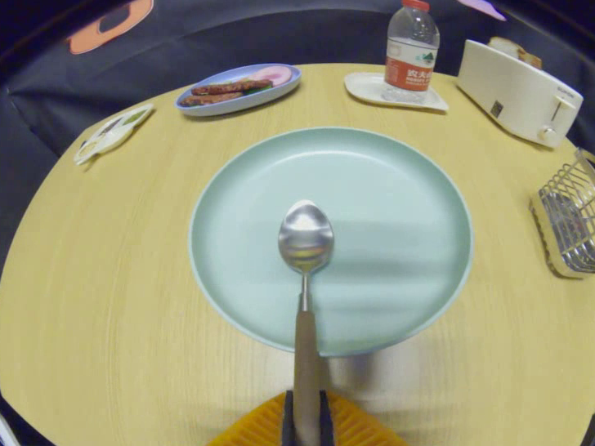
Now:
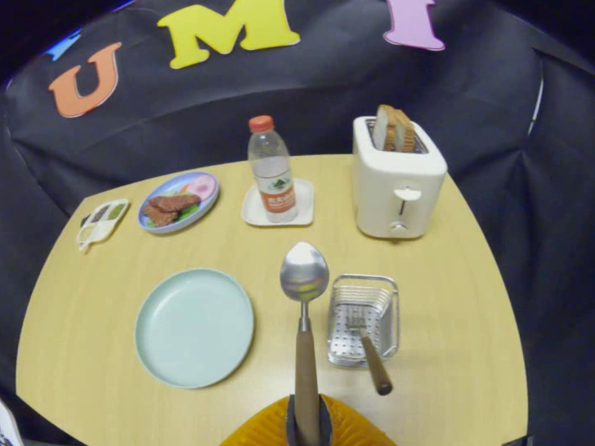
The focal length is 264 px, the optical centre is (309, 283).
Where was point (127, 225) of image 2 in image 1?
[154, 123]
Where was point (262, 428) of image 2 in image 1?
on the gripper
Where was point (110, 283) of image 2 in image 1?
[126, 189]
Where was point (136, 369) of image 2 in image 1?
[191, 330]
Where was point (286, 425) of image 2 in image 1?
on the gripper
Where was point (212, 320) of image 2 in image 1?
[371, 208]
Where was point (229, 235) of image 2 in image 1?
[339, 111]
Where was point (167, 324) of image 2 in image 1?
[264, 223]
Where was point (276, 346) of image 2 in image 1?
[489, 251]
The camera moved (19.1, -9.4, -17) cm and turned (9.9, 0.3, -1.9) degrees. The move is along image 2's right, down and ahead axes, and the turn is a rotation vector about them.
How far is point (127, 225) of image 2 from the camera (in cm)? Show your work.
Match in image 1: (154, 123)
Lens distortion: too large to triangulate
Depth ≈ 51.6 cm
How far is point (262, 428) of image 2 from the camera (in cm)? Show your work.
Match in image 1: it moves with the camera, so can't triangulate
Depth ≈ 9.7 cm
